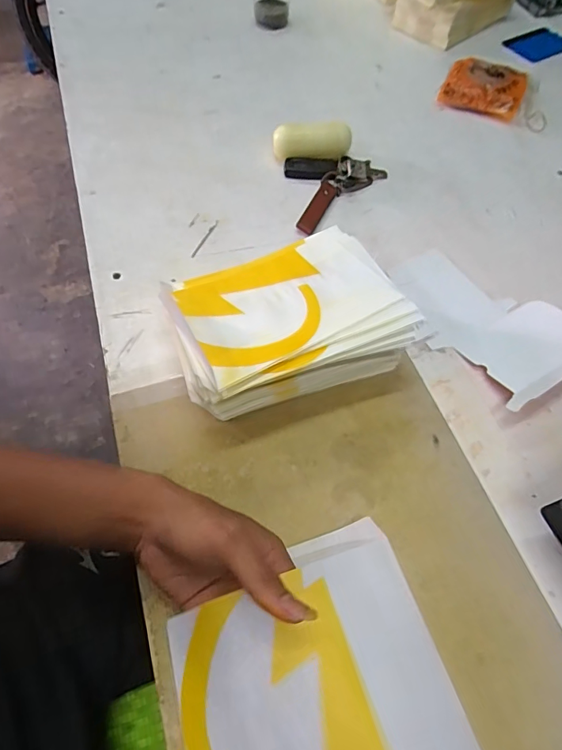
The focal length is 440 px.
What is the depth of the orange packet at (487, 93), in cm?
63.5
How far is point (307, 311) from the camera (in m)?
0.36
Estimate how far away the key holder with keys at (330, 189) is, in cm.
54.7
